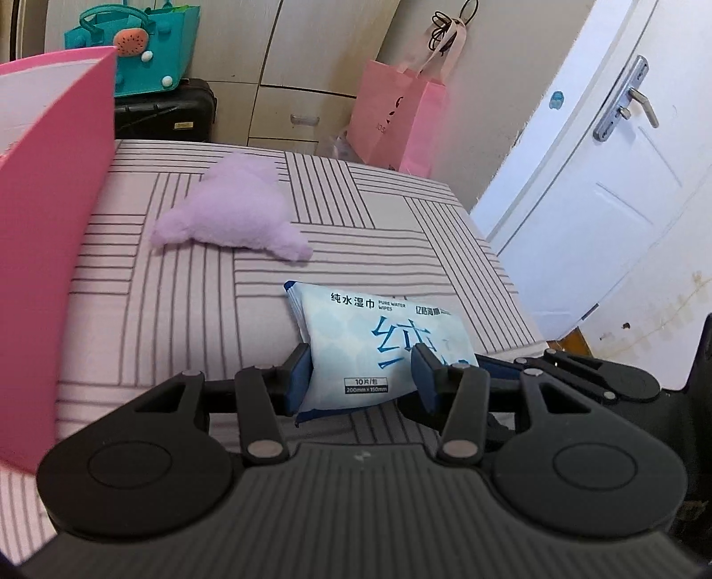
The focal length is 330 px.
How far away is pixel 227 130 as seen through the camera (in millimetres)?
926

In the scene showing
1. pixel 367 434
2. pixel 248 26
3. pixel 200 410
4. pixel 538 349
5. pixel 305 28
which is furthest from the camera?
pixel 305 28

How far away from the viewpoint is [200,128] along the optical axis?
686 millimetres

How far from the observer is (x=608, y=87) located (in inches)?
16.32

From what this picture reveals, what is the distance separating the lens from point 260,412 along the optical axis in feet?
0.24

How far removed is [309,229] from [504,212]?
49.7 centimetres

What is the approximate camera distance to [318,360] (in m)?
0.14

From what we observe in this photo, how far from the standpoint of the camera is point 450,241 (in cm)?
33.5

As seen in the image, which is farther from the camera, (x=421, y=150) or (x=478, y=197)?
(x=421, y=150)

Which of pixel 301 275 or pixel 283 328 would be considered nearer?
pixel 283 328

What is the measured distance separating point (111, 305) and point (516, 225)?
71.2 cm

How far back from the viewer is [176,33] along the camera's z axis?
1.615ft

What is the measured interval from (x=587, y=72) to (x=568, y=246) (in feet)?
1.61

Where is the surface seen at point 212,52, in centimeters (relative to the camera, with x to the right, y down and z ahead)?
(-40.9, -61.9, 70.5)

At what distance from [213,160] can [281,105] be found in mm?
783

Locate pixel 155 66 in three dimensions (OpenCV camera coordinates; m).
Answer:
(-0.459, -0.467, 0.530)

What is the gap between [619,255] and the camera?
88.2 centimetres

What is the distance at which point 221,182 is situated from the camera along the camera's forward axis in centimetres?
21.5

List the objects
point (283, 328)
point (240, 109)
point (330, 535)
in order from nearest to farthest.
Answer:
point (330, 535), point (283, 328), point (240, 109)

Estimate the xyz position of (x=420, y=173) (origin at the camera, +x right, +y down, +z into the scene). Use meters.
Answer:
(0.136, -0.227, 0.713)

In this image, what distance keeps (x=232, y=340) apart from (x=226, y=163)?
0.470 ft

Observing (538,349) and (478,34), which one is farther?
(478,34)

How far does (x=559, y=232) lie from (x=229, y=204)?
0.77 metres
